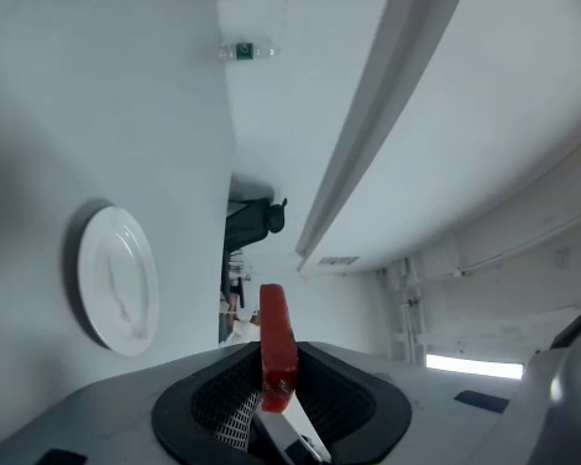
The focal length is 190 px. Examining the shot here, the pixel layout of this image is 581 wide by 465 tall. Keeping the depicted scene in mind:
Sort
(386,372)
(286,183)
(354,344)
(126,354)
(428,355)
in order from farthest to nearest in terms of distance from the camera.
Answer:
(354,344) → (428,355) → (286,183) → (126,354) → (386,372)

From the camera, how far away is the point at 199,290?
0.425 m

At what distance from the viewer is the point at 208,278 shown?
50.3cm

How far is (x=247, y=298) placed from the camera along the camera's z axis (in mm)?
2759

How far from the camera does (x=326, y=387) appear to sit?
0.068m

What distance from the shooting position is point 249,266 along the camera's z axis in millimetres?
2704

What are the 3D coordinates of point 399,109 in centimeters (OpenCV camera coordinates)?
(46.7, -52.7, 67.9)

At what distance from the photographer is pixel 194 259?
406 mm

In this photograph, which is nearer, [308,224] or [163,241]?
[163,241]

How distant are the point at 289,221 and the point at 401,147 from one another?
1.160 metres

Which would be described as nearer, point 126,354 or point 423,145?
point 126,354

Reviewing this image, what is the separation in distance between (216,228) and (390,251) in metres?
2.347

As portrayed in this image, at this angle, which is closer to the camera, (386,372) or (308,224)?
(386,372)

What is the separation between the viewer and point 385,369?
63 millimetres

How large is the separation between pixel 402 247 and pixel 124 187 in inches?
102.95

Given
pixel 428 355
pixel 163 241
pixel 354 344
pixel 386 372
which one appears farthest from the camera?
pixel 354 344

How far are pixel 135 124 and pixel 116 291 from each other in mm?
214

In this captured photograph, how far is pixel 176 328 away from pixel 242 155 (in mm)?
992

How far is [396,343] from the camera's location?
267.9cm

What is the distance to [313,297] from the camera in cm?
293.5

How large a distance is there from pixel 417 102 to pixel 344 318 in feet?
9.755

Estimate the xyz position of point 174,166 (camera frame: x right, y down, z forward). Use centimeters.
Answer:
(-21.3, -12.9, 30.8)

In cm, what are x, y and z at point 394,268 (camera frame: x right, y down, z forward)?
(171.8, 56.7, 284.6)
